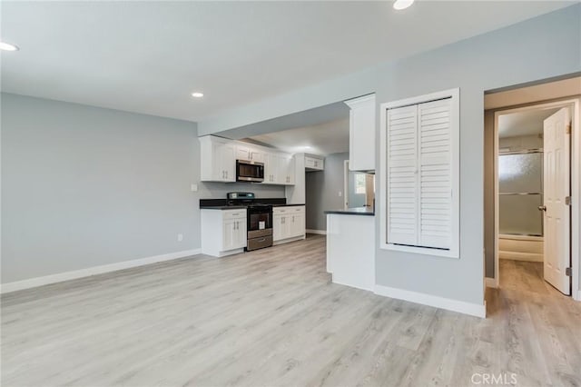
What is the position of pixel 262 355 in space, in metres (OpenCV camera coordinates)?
(-0.19, 1.14, 1.89)

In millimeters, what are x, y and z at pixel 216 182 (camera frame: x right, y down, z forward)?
(-1541, -236, 5602)

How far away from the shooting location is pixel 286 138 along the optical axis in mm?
6121

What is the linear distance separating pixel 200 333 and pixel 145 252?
2.91 meters

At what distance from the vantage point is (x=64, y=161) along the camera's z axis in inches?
150

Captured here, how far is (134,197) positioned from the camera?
14.6 ft

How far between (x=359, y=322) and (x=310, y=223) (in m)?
6.20

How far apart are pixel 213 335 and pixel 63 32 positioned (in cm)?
279

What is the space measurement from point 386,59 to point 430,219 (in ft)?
5.59

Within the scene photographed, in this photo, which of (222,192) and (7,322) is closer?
(7,322)

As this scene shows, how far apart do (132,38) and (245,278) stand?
2.93 metres

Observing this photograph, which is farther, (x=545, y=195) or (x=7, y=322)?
(x=545, y=195)

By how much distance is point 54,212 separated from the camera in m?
3.72

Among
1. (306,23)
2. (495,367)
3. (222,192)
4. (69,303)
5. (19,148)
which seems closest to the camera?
(495,367)

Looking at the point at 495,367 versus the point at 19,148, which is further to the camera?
the point at 19,148

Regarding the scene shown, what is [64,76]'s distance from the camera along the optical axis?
3061mm

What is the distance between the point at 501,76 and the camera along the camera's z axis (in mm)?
2311

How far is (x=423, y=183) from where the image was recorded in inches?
107

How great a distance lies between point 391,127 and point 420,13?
1.07 metres

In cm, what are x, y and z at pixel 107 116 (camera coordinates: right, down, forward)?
(-286, -120, 420)

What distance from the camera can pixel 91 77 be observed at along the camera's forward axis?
3.11m

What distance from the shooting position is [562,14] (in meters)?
2.05

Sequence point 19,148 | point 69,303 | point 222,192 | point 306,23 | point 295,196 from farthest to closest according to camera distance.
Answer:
point 295,196
point 222,192
point 19,148
point 69,303
point 306,23
